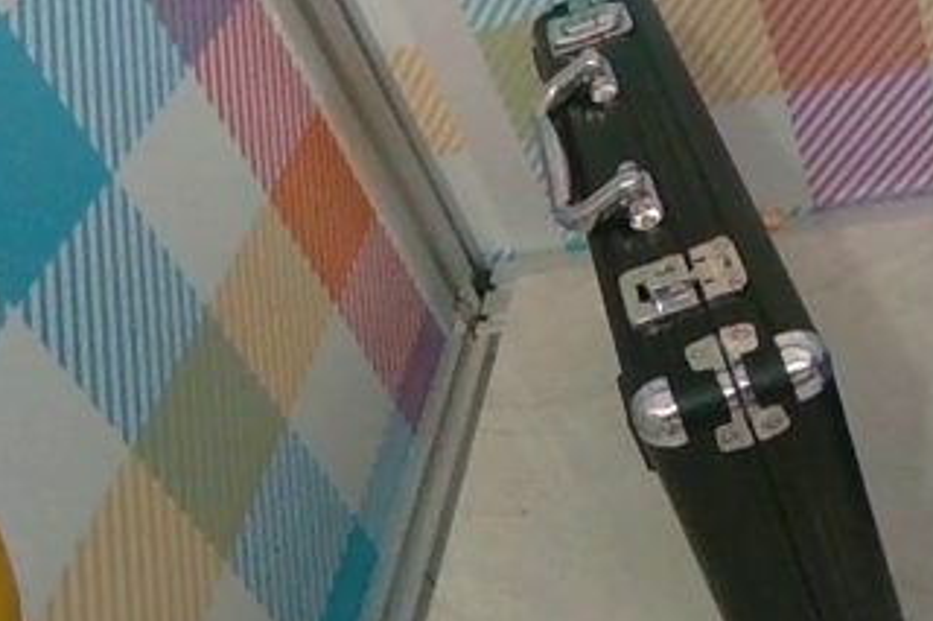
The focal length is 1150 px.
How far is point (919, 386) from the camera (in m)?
0.59
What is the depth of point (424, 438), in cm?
73.5
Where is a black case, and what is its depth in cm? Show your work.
Location: (724, 368)
Edges: (623, 397), (807, 315)
Span in the image = √((807 − 623)² + (397 − 315)²) = 201 px
Physical span ≈ 6.4 cm
Depth = focal length × physical span / span in the image = 1150 × 6.4 / 201 = 36.6 cm
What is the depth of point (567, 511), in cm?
60.2
